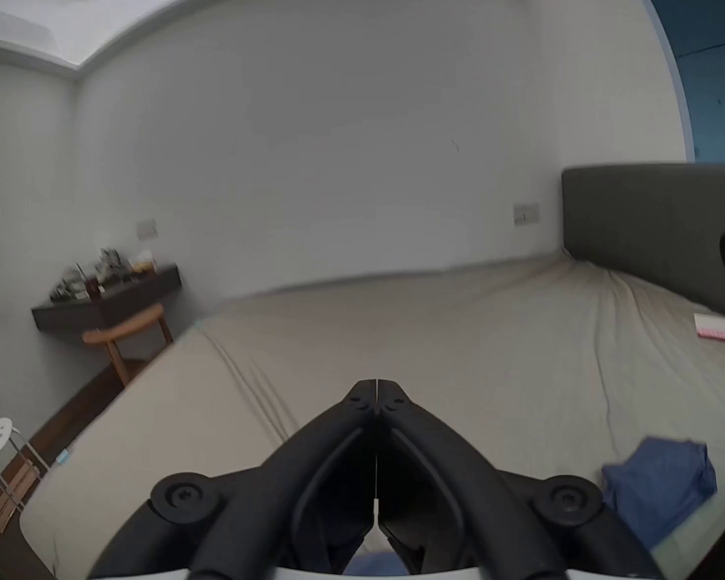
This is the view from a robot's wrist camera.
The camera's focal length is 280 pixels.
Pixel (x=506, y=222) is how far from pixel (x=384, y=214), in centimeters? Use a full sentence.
Pixel (x=506, y=222) lies at a distance from pixel (x=384, y=214) of about 68 cm.
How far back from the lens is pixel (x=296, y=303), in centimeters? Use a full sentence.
Pixel (x=296, y=303) appears at a camera distance of 125 cm.
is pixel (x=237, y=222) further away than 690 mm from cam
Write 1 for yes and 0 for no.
1
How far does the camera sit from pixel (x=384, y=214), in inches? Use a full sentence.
The camera sees pixel (x=384, y=214) at a depth of 53 in.
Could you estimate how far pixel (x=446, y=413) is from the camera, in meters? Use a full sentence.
In camera coordinates, pixel (x=446, y=413) has a depth of 0.51 m.
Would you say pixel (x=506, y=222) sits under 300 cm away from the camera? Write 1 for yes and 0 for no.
1
